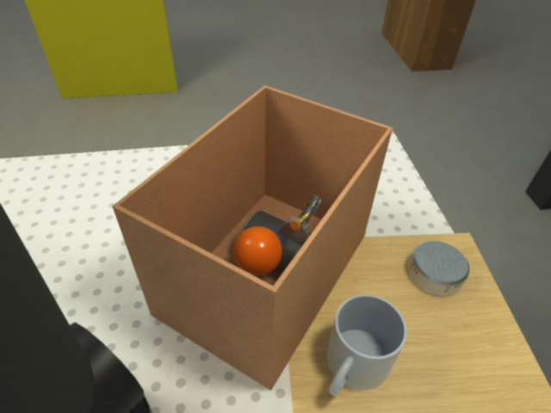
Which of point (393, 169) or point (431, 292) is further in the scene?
point (393, 169)

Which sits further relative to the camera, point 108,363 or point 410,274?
point 410,274

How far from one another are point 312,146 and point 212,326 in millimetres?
304

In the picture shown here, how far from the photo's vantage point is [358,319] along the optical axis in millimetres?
564

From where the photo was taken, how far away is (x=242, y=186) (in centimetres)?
67.9

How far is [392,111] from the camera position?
2.223 meters

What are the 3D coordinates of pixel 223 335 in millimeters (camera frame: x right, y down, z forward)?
(-62, 154, 498)

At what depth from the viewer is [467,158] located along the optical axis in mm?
1952

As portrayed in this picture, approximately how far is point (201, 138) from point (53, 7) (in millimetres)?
1858

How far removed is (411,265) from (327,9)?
9.922 ft

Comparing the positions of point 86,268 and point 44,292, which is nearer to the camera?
point 44,292

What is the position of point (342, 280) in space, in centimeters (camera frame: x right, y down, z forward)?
(10.2, 11.4, 64.6)

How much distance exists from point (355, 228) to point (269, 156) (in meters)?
0.197

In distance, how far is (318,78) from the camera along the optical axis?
8.043 feet

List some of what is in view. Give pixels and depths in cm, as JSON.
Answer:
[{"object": "bolt", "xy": [304, 228], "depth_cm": 57.4}, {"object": "can", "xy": [438, 268], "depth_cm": 62.4}]

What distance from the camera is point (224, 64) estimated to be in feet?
8.345

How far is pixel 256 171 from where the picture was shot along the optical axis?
2.316ft

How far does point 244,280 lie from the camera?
38.6 cm
